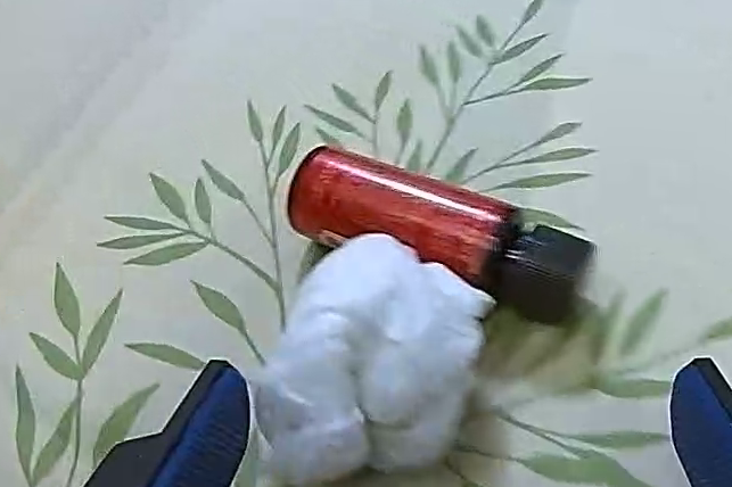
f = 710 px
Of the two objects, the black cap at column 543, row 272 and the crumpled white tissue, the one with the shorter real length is the black cap.
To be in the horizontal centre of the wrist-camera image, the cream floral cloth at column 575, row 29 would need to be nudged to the left.
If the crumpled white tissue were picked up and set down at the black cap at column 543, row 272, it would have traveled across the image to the right.
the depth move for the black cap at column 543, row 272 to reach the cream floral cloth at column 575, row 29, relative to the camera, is farther
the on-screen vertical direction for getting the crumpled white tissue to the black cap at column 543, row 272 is up
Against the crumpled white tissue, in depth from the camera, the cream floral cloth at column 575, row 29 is farther.
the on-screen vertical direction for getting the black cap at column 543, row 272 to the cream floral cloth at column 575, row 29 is up
